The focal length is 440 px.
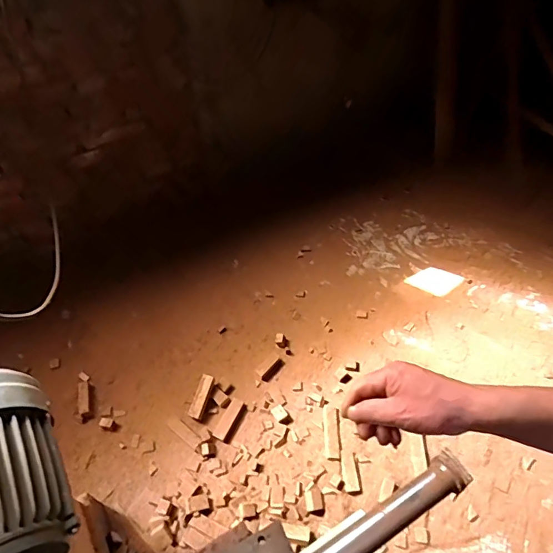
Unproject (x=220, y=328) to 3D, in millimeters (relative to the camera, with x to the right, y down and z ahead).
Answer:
(-198, 184, 1542)

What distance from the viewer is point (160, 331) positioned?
155.2 centimetres

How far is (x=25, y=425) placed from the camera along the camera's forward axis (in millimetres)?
590

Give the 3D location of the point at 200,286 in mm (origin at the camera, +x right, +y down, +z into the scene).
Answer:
(-288, 37, 1670)

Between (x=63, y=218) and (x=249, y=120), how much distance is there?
0.830 metres

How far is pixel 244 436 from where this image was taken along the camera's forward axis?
1.319 m

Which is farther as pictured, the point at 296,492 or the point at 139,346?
the point at 139,346

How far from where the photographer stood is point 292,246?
5.890 ft

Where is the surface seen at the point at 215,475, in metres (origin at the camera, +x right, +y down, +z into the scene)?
(-0.172, 0.564, 1.245)

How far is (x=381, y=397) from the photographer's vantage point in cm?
43.6

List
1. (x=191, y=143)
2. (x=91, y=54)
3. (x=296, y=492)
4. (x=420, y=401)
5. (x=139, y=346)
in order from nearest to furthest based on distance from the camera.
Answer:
(x=420, y=401), (x=296, y=492), (x=91, y=54), (x=139, y=346), (x=191, y=143)

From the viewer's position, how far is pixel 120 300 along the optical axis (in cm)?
166.6

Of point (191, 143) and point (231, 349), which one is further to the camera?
point (191, 143)

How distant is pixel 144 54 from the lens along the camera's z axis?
1346mm

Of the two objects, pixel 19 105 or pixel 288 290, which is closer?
pixel 19 105

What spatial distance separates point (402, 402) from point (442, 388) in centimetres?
4.0

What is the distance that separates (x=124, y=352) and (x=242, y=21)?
1.215 meters

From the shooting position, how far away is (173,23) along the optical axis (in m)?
1.297

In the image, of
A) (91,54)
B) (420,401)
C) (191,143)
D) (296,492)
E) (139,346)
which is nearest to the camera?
(420,401)

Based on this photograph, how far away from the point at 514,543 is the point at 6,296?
1791 millimetres

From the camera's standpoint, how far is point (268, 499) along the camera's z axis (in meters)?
1.190

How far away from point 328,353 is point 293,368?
0.129 m

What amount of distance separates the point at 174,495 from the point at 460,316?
111.2 centimetres
